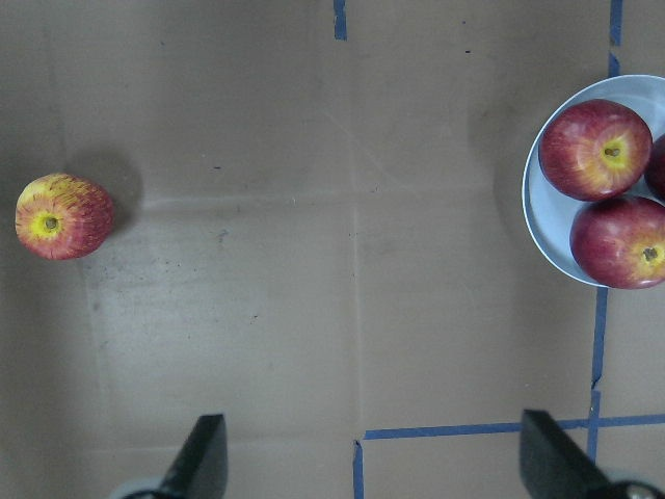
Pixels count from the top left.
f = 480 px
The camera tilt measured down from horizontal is 79°.
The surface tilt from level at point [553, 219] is 7°.
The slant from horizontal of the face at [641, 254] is 13°.
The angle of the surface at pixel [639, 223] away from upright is 61°.
